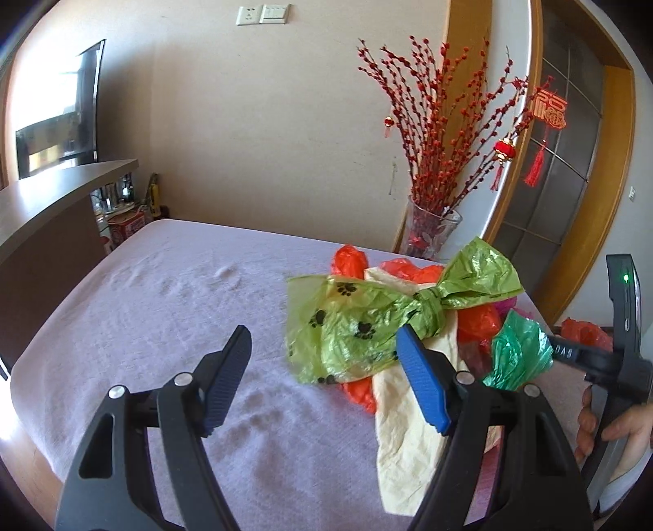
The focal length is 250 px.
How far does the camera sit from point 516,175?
69.9 cm

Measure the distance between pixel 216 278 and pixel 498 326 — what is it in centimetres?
29.8

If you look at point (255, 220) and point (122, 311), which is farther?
point (255, 220)

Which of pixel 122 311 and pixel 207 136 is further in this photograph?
pixel 207 136

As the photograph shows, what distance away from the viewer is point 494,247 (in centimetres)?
122.1

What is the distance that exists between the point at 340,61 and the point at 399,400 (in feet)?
2.78

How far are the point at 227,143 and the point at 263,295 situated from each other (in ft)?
2.39

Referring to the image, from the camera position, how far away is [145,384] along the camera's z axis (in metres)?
0.15

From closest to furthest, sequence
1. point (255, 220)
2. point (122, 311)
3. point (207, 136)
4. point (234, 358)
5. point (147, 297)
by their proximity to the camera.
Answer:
1. point (234, 358)
2. point (122, 311)
3. point (147, 297)
4. point (207, 136)
5. point (255, 220)

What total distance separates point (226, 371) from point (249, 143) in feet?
2.78

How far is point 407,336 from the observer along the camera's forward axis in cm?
10.4

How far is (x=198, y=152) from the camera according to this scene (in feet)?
2.53

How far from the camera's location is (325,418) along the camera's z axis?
6.47 inches

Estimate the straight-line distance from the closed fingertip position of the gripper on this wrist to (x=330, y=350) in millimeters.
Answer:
61

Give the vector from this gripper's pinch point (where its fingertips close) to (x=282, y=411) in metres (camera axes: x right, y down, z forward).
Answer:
(-0.031, 0.073, 0.033)

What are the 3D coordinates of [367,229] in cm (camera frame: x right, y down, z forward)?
(15.8, -14.0, 91.6)

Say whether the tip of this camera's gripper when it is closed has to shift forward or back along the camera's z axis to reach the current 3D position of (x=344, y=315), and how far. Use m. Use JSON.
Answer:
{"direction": "forward", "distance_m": 0.059}

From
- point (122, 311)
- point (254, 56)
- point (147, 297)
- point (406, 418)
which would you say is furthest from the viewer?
point (254, 56)

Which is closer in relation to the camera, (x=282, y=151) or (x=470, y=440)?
(x=470, y=440)

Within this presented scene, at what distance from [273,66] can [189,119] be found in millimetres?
357

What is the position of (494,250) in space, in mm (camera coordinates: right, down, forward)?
(150, -15, 186)

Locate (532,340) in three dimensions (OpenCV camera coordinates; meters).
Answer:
(0.159, 0.057, 0.137)

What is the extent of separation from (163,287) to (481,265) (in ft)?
1.07

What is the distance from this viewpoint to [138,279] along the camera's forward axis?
0.24 meters

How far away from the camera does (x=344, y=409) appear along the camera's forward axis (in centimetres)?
17.3

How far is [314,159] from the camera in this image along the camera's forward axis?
783 mm

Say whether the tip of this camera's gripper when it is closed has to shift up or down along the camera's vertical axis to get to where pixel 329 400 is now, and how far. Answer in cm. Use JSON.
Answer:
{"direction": "down", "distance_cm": 7.0}
